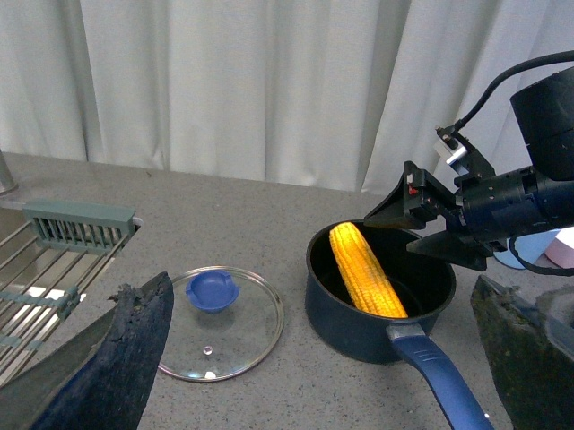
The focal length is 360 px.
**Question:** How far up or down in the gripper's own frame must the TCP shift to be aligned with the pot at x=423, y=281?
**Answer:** 8.8 inches down

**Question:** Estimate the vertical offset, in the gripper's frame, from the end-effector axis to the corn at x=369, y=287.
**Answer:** 7.6 inches down

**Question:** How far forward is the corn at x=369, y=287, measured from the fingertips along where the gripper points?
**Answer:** 8.9 inches

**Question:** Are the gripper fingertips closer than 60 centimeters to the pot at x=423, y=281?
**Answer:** yes

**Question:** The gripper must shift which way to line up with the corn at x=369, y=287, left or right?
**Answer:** right

